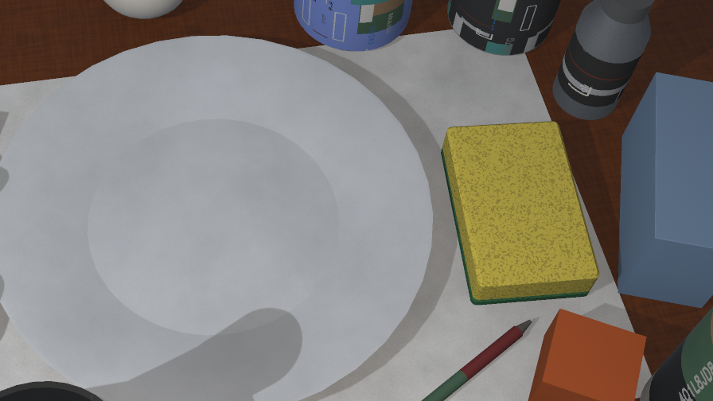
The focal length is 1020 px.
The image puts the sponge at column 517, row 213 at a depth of 24.1 inches.
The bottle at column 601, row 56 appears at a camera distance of 25.0 inches.
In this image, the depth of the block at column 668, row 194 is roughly 22.7 inches.
